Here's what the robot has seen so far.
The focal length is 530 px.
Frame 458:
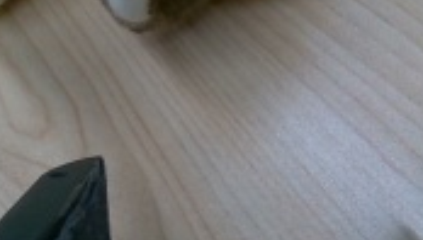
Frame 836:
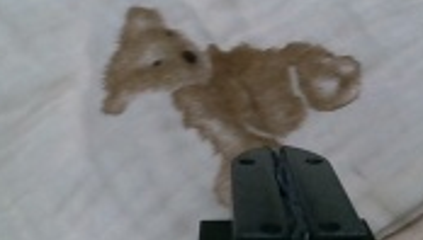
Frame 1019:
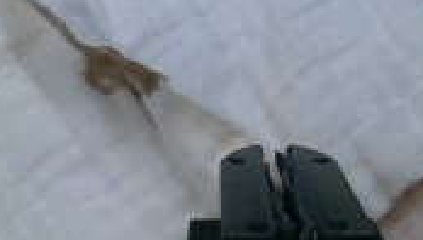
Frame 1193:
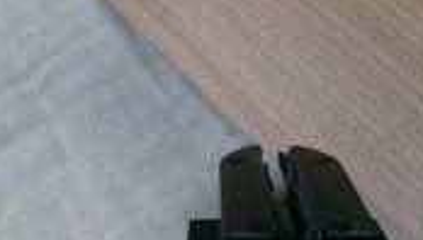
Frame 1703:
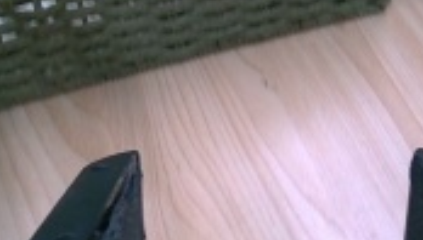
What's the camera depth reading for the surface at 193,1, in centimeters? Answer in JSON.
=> {"estimate_cm": 29.6}
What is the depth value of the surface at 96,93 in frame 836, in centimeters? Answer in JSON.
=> {"estimate_cm": 16.4}
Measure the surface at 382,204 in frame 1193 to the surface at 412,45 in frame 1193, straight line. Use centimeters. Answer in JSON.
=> {"estimate_cm": 4.4}
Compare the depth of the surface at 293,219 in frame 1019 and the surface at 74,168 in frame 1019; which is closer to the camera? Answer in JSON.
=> {"estimate": "surface at 293,219 in frame 1019"}
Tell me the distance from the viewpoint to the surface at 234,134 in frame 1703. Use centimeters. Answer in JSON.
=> {"estimate_cm": 29.0}
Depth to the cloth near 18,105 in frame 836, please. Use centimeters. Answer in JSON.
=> {"estimate_cm": 16.5}
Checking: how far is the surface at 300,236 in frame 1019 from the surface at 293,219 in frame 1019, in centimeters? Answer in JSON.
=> {"estimate_cm": 0.6}
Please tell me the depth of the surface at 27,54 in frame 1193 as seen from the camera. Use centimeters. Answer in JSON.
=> {"estimate_cm": 14.1}
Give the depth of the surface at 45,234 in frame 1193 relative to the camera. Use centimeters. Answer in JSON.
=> {"estimate_cm": 11.7}
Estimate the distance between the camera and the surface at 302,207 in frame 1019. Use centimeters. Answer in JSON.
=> {"estimate_cm": 8.3}
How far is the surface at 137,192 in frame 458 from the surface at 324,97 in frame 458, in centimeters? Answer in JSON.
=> {"estimate_cm": 4.9}
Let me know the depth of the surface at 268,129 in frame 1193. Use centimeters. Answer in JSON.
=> {"estimate_cm": 12.5}
